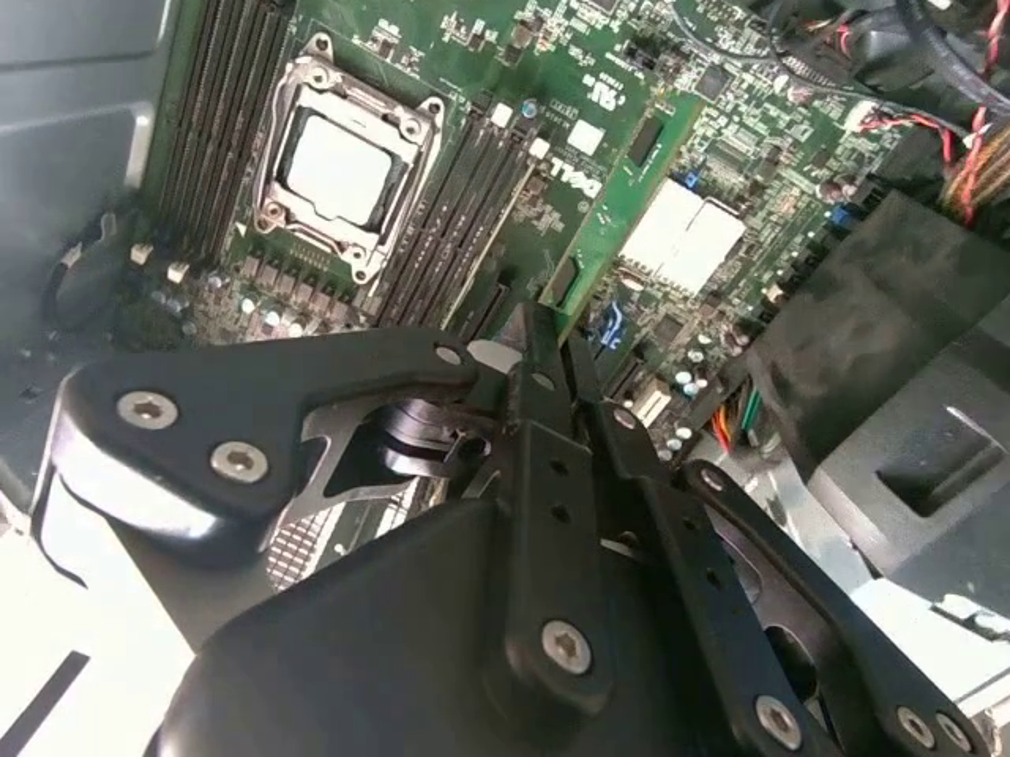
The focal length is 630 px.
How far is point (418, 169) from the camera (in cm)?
29.8
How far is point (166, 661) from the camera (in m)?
0.068
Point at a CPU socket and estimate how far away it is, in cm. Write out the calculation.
Location: (349, 158)
Endpoints: (269, 121), (419, 200)
Apparent size = √((419 − 269)² + (200 − 121)²) = 170 px
Real size ≈ 7.8 cm
Depth = focal length × real size / apparent size = 630 × 7.8 / 170 = 28.9 cm
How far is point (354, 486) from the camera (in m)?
0.105
